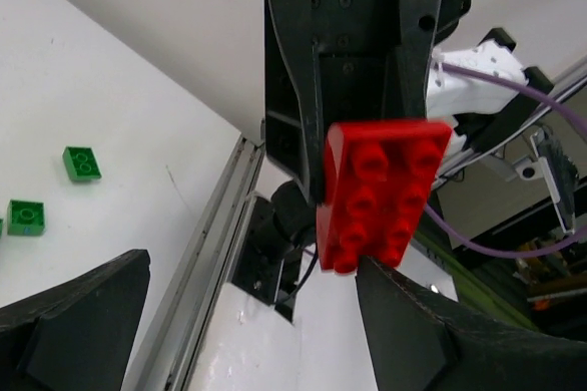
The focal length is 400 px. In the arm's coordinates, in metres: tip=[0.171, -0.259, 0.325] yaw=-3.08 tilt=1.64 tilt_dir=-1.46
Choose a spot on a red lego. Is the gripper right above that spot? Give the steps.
Red lego: pixel (381, 163)
Going straight down, the gripper lands at: (250, 262)
Gap right in the image ≈ 0.003 m
Gap up in the image ≈ -0.003 m
Image right, in the arm's axes = (cos(yaw), sin(yaw)) = (cos(-3.08), sin(-3.08)) = (-0.998, -0.062)
Image up, in the arm's axes = (-sin(yaw), cos(yaw)) = (0.062, -0.998)
Move = gap right · image right + gap up · image up = 0.003 · (-0.998, -0.062) + (-0.003) · (0.062, -0.998) = (-0.003, 0.003) m
Target = tip + move = (0.171, -0.259) + (-0.003, 0.003) = (0.168, -0.256) m
Length of the move = √((-0.003)² + 0.003²) = 0.004 m
Lined up (within 0.02 m)? 0.004 < 0.02, so yes
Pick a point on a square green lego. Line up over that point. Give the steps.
Square green lego: pixel (27, 222)
Going straight down, the gripper lands at: (250, 262)
Gap right in the image ≈ -0.100 m
Gap up in the image ≈ 0.188 m
Image right, in the arm's axes = (cos(yaw), sin(yaw)) = (cos(-3.08), sin(-3.08)) = (-0.998, -0.062)
Image up, in the arm's axes = (-sin(yaw), cos(yaw)) = (0.062, -0.998)
Move = gap right · image right + gap up · image up = -0.100 · (-0.998, -0.062) + 0.188 · (0.062, -0.998) = (0.111, -0.181) m
Target = tip + move = (0.171, -0.259) + (0.111, -0.181) = (0.282, -0.440) m
Length of the move = √(0.111² + (-0.181)²) = 0.212 m
Already lined up (within 0.02 m)? 0.212 ≥ 0.02, so no
